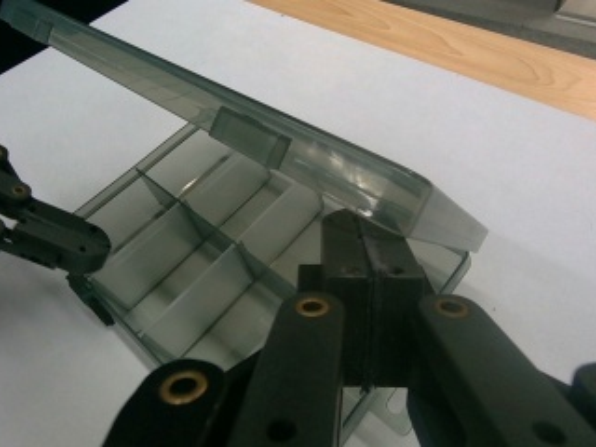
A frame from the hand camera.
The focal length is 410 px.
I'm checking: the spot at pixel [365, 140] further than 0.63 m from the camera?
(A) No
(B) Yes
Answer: (A) No
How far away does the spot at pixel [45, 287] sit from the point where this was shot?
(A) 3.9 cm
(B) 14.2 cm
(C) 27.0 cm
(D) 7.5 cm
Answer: (C) 27.0 cm
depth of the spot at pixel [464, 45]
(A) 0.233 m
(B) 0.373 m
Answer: (B) 0.373 m
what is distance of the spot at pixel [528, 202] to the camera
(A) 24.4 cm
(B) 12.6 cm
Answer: (A) 24.4 cm
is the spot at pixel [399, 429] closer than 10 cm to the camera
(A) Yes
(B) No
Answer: (B) No
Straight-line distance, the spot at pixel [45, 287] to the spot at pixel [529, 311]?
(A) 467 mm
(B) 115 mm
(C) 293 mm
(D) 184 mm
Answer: (C) 293 mm
